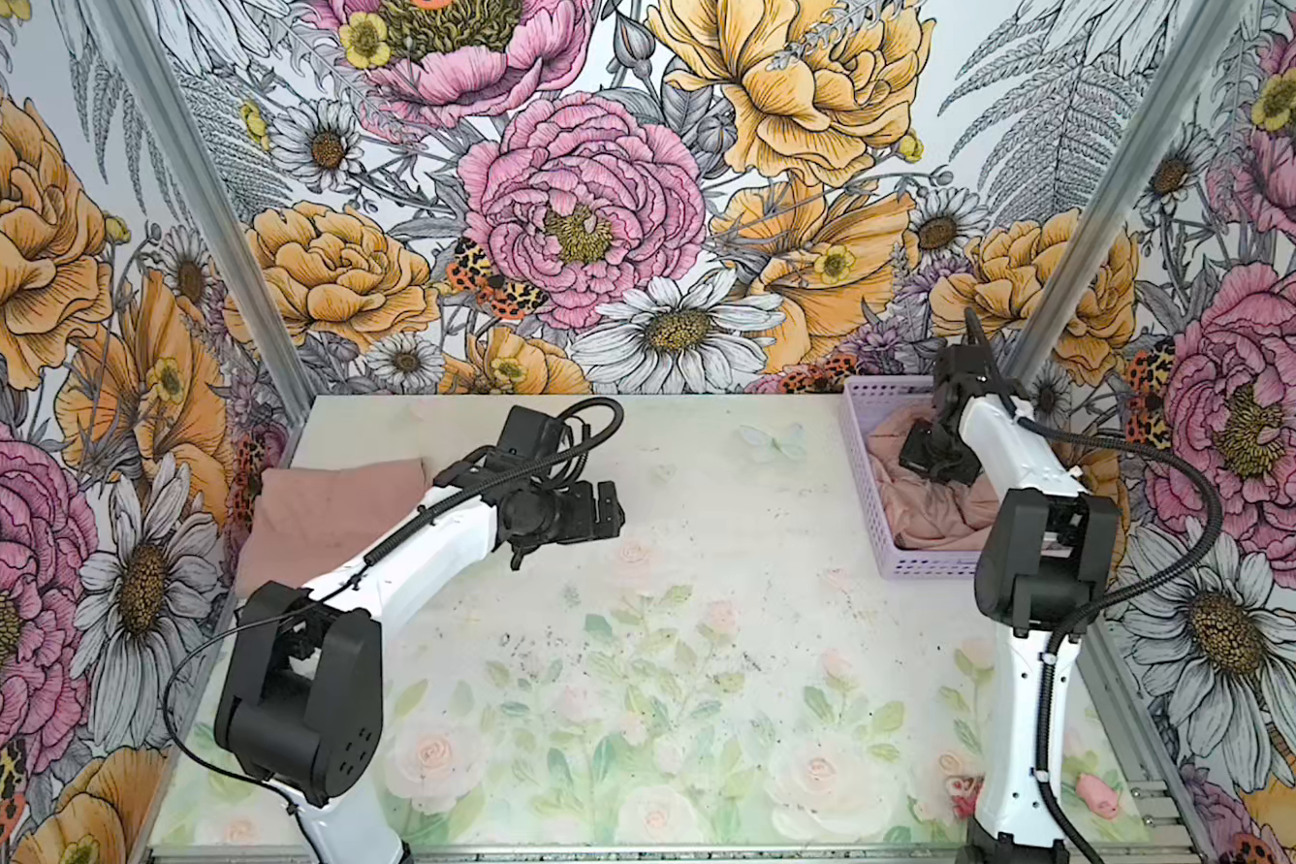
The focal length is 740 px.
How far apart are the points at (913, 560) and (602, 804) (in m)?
0.502
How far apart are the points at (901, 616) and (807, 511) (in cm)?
20.7
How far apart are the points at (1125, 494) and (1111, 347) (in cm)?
20.4
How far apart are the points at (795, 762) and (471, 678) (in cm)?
40.7
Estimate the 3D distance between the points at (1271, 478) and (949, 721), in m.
0.428
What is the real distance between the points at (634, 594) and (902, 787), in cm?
39.7
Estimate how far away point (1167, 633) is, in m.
0.915
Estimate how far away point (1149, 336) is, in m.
0.946
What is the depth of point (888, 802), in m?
0.839
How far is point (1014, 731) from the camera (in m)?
0.668
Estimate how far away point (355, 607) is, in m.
0.500
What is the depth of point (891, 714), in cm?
89.8
